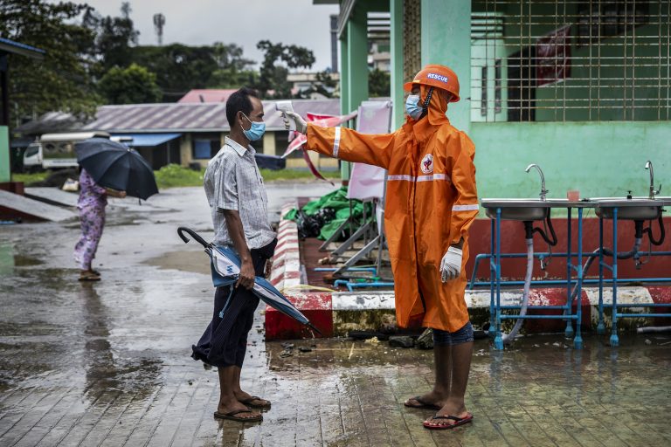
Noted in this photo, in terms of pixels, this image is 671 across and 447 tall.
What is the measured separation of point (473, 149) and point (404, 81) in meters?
6.34

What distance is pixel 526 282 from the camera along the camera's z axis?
7.01m

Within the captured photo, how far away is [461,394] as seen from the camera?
498cm

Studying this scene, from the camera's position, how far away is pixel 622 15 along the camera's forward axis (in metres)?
8.91

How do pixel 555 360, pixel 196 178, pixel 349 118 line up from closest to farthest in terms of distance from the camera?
pixel 555 360 < pixel 349 118 < pixel 196 178

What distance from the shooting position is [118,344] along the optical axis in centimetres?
726

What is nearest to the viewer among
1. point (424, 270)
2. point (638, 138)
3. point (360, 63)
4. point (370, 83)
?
point (424, 270)

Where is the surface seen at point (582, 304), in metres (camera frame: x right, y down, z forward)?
(2.18, 0.71, 7.41)

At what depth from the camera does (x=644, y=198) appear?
6797 mm

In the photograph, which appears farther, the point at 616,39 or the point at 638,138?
the point at 616,39

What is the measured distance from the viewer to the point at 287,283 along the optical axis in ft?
26.9

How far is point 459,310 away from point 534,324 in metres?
2.61

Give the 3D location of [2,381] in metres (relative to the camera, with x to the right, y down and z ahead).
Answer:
(-2.38, 1.13, 6.00)

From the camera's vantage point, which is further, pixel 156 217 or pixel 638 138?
pixel 156 217

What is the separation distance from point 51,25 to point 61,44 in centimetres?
91

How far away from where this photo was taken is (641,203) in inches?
258

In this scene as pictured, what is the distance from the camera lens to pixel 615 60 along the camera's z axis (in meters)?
11.4

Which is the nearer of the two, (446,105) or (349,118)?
(446,105)

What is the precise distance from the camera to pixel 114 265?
12.2 meters

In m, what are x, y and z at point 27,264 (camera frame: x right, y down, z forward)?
(-4.52, 0.60, 12.34)

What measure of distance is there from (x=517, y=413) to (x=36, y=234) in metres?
13.4

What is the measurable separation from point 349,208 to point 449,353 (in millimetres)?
7166

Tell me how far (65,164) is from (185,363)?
137 ft
